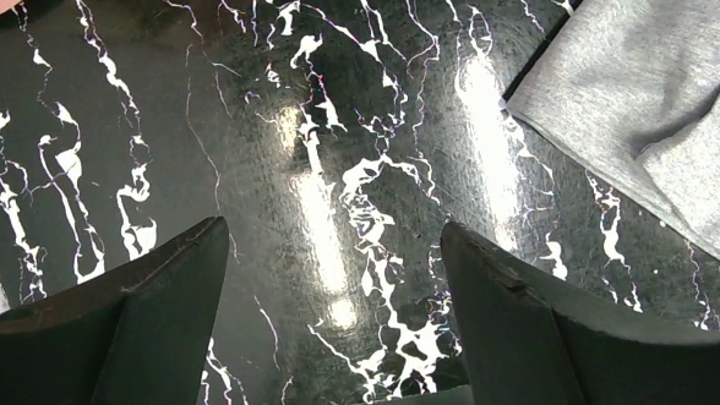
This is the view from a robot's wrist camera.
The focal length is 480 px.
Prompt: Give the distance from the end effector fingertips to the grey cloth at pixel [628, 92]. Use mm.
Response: 206 mm

